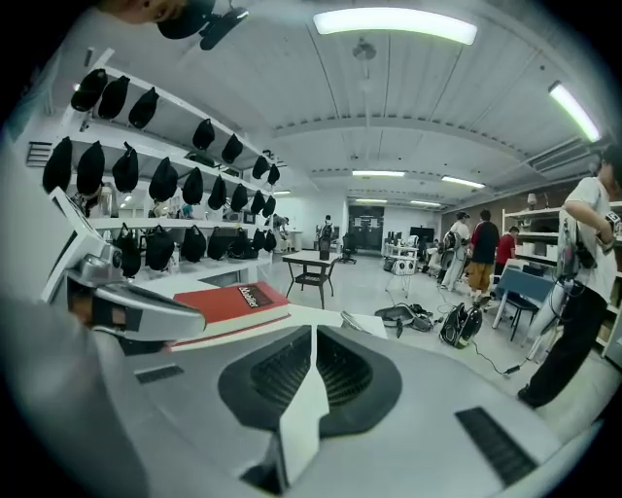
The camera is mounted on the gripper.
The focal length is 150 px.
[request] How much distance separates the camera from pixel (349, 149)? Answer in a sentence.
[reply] Pixel (349, 149) is at a depth of 2.80 meters.
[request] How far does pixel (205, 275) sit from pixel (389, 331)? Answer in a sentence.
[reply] Pixel (389, 331) and pixel (205, 275) are 1.83 meters apart.
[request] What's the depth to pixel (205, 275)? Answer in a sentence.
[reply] From where the picture was taken, pixel (205, 275) is about 1.00 meters away.
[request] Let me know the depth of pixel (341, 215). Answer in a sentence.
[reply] From the viewpoint of this photo, pixel (341, 215) is 4.50 meters away.
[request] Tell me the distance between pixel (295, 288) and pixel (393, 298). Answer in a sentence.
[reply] The Euclidean distance from pixel (295, 288) to pixel (393, 298) measures 1.69 meters.
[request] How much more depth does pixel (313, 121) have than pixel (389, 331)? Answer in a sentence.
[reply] Pixel (313, 121) is farther from the camera than pixel (389, 331) by 0.62 meters.
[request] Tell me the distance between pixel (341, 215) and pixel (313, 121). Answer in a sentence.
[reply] Pixel (341, 215) and pixel (313, 121) are 2.86 meters apart.
